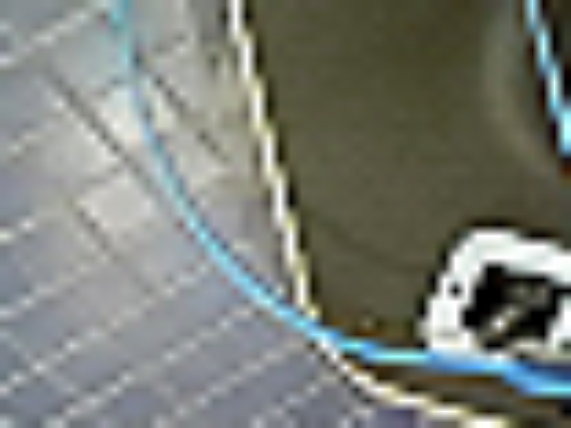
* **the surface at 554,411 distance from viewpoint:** 392 mm
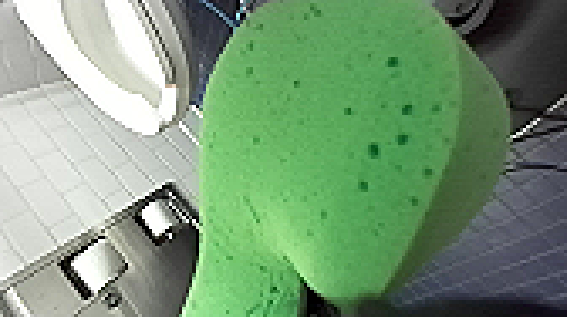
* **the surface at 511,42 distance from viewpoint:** 304 mm
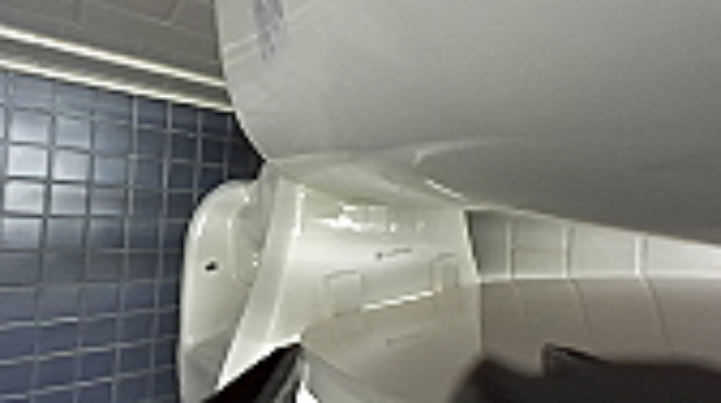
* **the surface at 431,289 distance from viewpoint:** 444 mm
